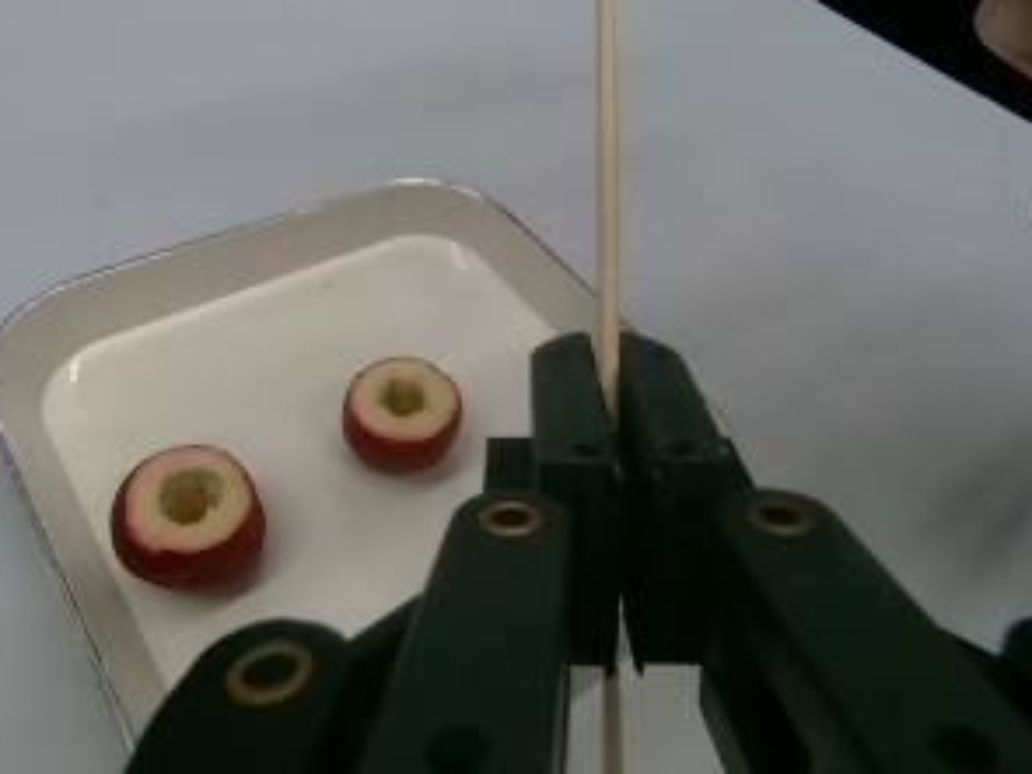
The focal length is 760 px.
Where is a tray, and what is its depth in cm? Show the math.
Pixel: (204, 344)
Opposite edges: (44, 539), (574, 278)
Size in pixels = √((574 - 44)² + (539 - 278)²) = 591 px
Actual size ≈ 15.0 cm
Distance = focal length × actual size / size in pixels = 760 × 15.0 / 591 = 19.3 cm
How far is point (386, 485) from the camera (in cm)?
19.1
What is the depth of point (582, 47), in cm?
37.3
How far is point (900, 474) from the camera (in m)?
0.225
